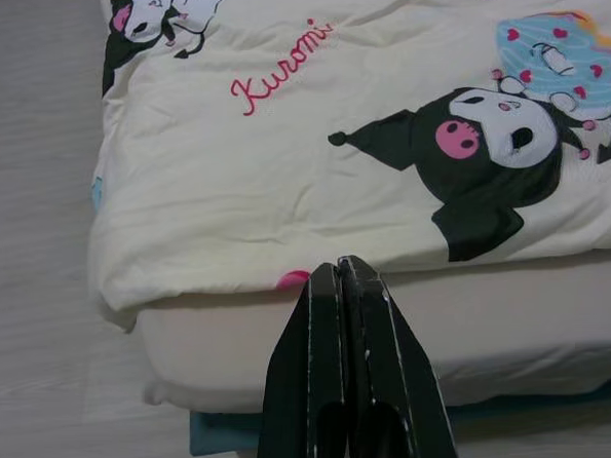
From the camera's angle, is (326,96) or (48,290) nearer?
(326,96)

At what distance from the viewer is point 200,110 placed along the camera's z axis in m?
0.418

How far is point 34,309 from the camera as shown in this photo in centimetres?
88.8

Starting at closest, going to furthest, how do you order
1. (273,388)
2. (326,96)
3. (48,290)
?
(273,388)
(326,96)
(48,290)

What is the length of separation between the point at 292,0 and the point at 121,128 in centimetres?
23.5

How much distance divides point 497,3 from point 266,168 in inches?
12.17

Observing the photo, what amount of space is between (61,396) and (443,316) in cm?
79.7

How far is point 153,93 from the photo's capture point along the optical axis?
43.8cm

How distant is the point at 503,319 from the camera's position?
355 mm

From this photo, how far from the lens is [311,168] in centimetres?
36.9

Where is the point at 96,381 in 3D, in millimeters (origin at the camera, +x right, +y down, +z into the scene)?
(-412, 301, 833)

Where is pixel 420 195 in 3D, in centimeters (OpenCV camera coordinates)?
(9.7, -2.8, 35.2)

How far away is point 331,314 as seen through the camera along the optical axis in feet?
0.263

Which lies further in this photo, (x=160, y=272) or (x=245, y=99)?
(x=245, y=99)

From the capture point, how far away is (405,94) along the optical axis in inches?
15.54

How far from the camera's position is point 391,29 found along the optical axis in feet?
1.448

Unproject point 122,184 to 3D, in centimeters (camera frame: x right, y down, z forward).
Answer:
(-17.0, -4.1, 39.4)

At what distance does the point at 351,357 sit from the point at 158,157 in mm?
366

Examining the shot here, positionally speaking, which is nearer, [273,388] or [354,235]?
[273,388]

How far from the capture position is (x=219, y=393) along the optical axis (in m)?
0.389

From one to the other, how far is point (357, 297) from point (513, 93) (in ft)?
1.219

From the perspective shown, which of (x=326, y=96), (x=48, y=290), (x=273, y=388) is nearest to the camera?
(x=273, y=388)

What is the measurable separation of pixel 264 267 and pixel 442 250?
145 mm
